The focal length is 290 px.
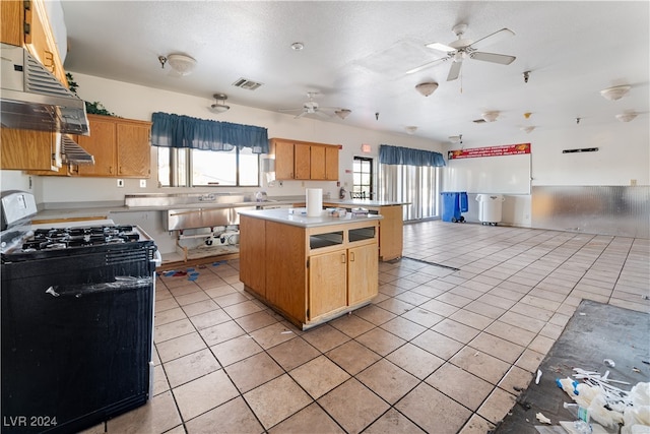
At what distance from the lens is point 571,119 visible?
6.64 metres

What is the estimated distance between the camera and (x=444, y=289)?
347cm

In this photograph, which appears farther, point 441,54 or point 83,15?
point 441,54

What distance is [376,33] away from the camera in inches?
113

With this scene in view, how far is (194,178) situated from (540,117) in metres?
7.46

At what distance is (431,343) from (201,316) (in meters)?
2.08

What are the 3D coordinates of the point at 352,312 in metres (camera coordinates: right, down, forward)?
(0.28, 0.94, 2.83)

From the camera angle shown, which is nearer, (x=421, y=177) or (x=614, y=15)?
(x=614, y=15)

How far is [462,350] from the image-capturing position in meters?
2.20

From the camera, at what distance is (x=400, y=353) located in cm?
216

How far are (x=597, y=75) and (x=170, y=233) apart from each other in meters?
6.70

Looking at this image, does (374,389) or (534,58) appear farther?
(534,58)

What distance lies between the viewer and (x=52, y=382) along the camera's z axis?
138cm

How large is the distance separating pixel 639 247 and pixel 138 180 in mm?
9330

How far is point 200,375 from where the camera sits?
1909 millimetres

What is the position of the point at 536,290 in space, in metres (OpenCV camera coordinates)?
(2.53, 0.87, 3.43)

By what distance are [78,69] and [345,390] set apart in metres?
4.98

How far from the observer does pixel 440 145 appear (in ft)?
33.1

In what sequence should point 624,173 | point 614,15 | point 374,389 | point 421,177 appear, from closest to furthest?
1. point 374,389
2. point 614,15
3. point 624,173
4. point 421,177

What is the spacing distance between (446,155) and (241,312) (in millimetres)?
9516

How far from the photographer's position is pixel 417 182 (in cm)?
941

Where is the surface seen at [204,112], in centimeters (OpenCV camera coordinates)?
(-209, -181, 496)

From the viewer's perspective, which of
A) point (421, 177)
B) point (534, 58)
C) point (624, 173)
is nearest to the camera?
point (534, 58)
